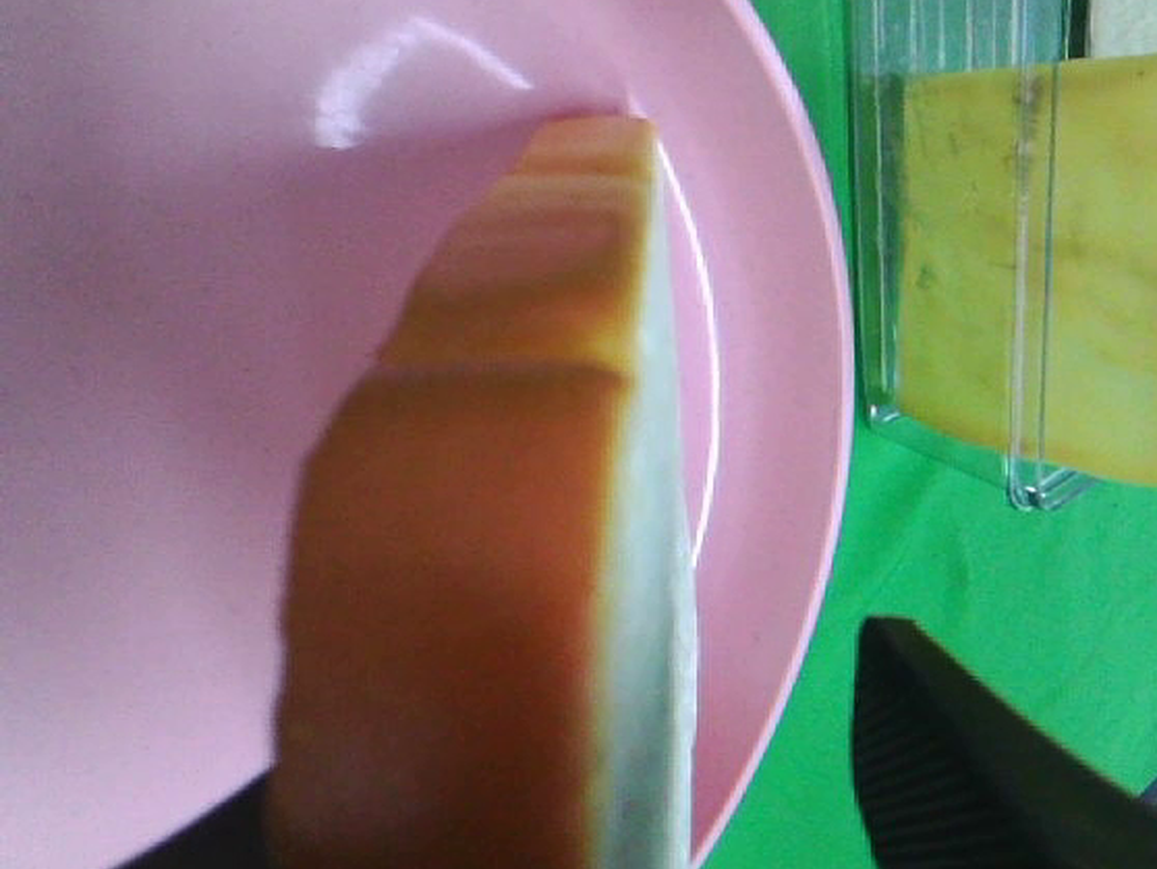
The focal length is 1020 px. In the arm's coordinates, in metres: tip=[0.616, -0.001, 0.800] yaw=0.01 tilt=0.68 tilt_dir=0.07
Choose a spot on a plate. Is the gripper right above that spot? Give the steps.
Plate: at (241, 154)
Where the gripper would land: (398, 511)
Gap right in the image ≈ -0.019 m
Gap up in the image ≈ 0.057 m
Image right, in the arm's axes = (cos(yaw), sin(yaw)) = (cos(0.01), sin(0.01)) = (1.000, 0.010)
Image up, in the arm's axes = (-sin(yaw), cos(yaw)) = (-0.010, 1.000)
Move = gap right · image right + gap up · image up = -0.019 · (1.000, 0.010) + 0.057 · (-0.010, 1.000) = (-0.020, 0.057) m
New position = tip + move = (0.616, -0.001) + (-0.020, 0.057) = (0.596, 0.056) m
Distance to move = √((-0.020)² + 0.057²) = 0.060 m
Lined up (within 0.02 m)? 0.060 ≥ 0.02, so no
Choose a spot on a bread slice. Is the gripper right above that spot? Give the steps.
Bread slice: at (482, 787)
Where the gripper would land: (398, 511)
Gap right in the image ≈ -0.044 m (as if seen from straight overhead; perspective puts the point's pixel right of the landing spot)
Gap up in the image ≈ 0.029 m (as if seen from straight overhead; perspective puts the point's pixel below the landing spot)
Image right, in the arm's axes = (cos(yaw), sin(yaw)) = (cos(0.01), sin(0.01)) = (1.000, 0.010)
Image up, in the arm's axes = (-sin(yaw), cos(yaw)) = (-0.010, 1.000)
Move = gap right · image right + gap up · image up = -0.044 · (1.000, 0.010) + 0.029 · (-0.010, 1.000) = (-0.044, 0.029) m
New position = tip + move = (0.616, -0.001) + (-0.044, 0.029) = (0.572, 0.028) m
Distance to move = √((-0.044)² + 0.029²) = 0.053 m
Lined up (within 0.02 m)? 0.053 ≥ 0.02, so no
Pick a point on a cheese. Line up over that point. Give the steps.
Cheese: at (1135, 382)
Where the gripper would land: (398, 511)
Gap right in the image ≈ 0.122 m
Gap up in the image ≈ 0.016 m
Image right, in the arm's axes = (cos(yaw), sin(yaw)) = (cos(0.01), sin(0.01)) = (1.000, 0.010)
Image up, in the arm's axes = (-sin(yaw), cos(yaw)) = (-0.010, 1.000)
Move = gap right · image right + gap up · image up = 0.122 · (1.000, 0.010) + 0.016 · (-0.010, 1.000) = (0.122, 0.017) m
New position = tip + move = (0.616, -0.001) + (0.122, 0.017) = (0.738, 0.016) m
Distance to move = √(0.122² + 0.017²) = 0.123 m
Lined up before the move (within 0.02 m)? 0.123 ≥ 0.02, so no
